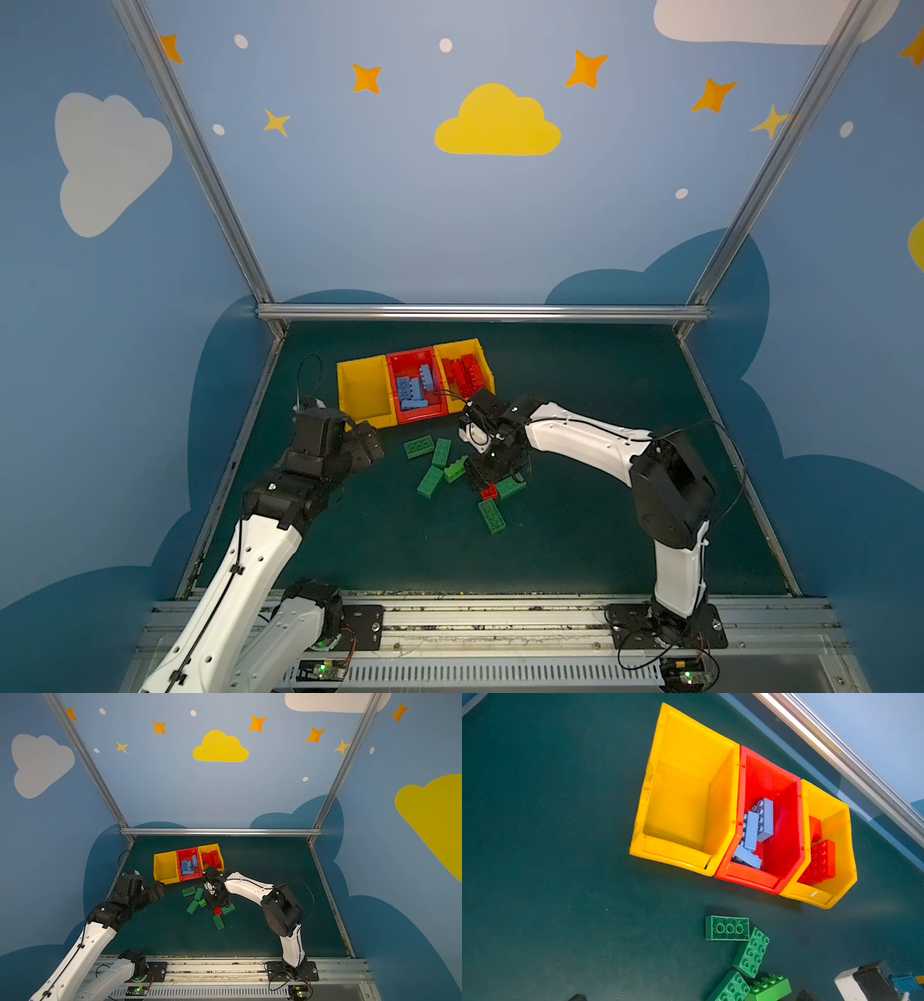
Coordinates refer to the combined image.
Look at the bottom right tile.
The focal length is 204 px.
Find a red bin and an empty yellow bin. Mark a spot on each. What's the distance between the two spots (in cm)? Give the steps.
Red bin: at (779, 836), depth ≈ 34.9 cm
Empty yellow bin: at (686, 795), depth ≈ 33.8 cm
Offset across the image ≈ 17.2 cm
Depth offset = 34.9 - 33.8 = 1.1 cm
Straight-line distance = √(offset across the image² + depth offset²) = √(17.2² + 1.1²) = 17.2 cm
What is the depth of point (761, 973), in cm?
32.1
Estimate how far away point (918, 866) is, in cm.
59.3
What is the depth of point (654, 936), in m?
0.27
